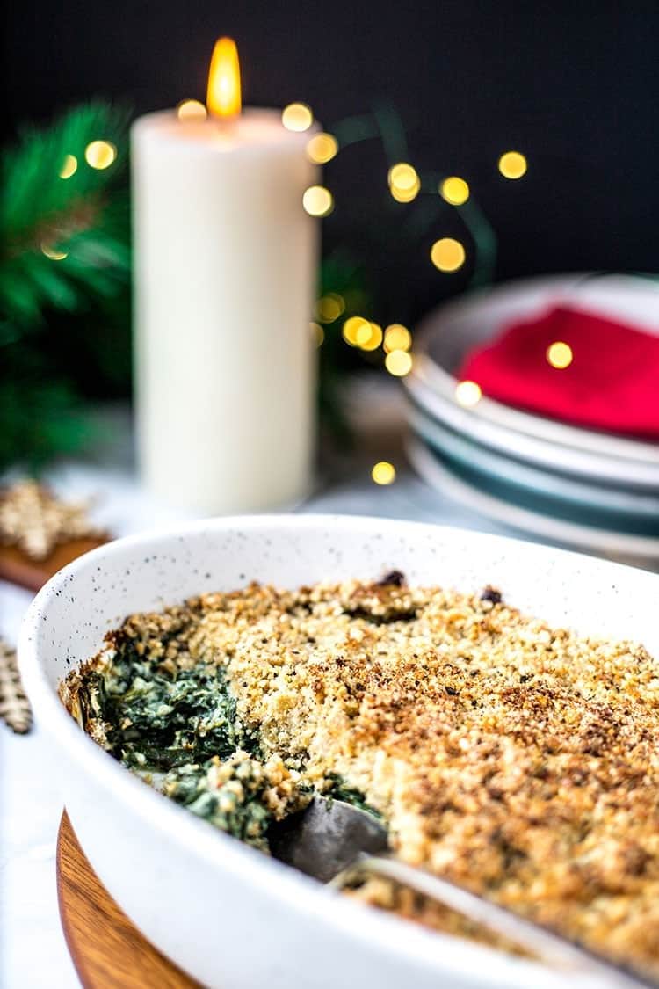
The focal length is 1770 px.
Query: What would you say the width of the candle flame at (224,80) is?
Result: The candle flame at (224,80): about 0.011 meters.
Query: Edge to edge, how wide is the white pillar candle at (224,309)?
Result: Around 0.066 meters across.
Query: Real size comparison: the white pillar candle at (224,309) versus the candle flame at (224,80). Which is bigger?
Result: Going with the white pillar candle.
